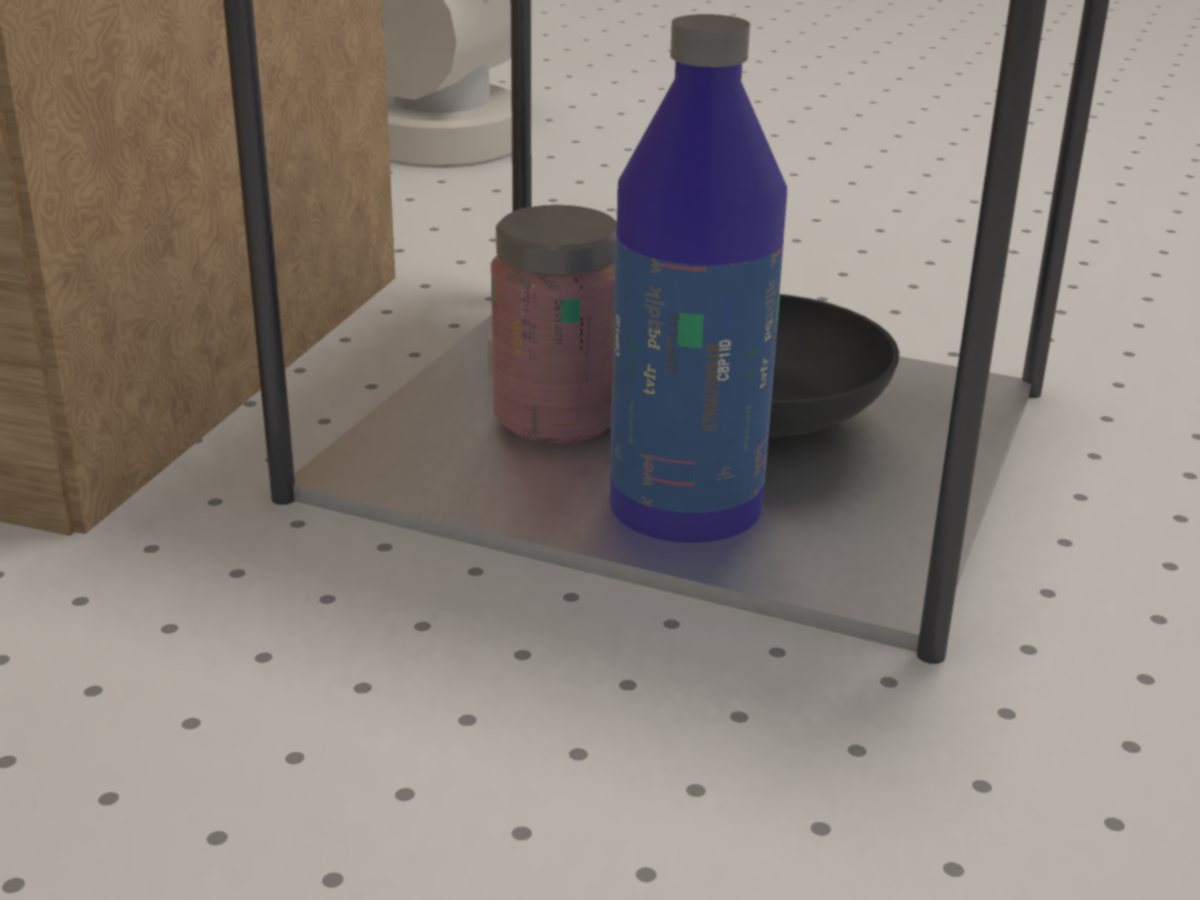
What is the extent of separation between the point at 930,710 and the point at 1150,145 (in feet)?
2.590

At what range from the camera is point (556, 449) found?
0.718 metres

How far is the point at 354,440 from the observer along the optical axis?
72.3 centimetres

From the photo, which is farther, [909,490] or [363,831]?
[909,490]

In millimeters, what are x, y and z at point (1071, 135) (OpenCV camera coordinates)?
(226, -151, 729)

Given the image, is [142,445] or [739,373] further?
[142,445]

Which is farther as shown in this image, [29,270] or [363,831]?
[29,270]

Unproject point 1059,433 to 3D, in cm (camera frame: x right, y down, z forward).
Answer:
(23.0, -0.8, 76.0)

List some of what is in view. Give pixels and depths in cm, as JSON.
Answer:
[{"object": "jar", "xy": [553, 322], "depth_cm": 68.7}]

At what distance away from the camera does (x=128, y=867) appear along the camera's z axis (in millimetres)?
483

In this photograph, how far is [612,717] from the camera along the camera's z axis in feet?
1.818

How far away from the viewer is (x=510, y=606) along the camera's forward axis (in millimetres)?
616

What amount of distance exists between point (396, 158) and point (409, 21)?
9.9 cm

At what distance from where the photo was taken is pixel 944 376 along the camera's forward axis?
0.798 metres

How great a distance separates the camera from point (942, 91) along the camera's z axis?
52.56 inches

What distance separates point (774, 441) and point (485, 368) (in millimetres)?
163

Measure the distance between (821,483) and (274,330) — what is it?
25.3 centimetres

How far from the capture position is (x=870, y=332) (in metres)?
0.769
